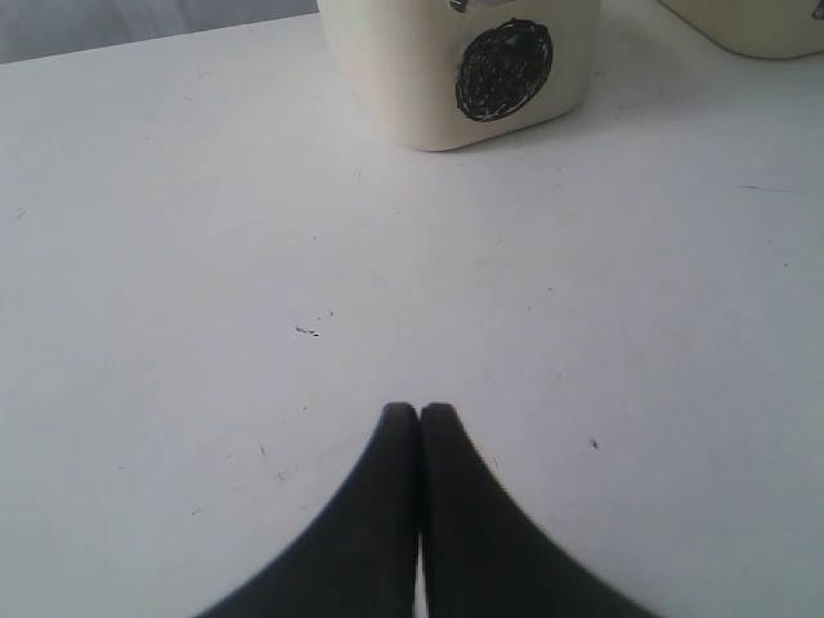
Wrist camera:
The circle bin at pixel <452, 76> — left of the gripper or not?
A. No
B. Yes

A.

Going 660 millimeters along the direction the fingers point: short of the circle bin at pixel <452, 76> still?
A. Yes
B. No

B.

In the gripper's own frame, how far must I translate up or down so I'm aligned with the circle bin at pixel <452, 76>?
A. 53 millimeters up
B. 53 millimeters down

A.

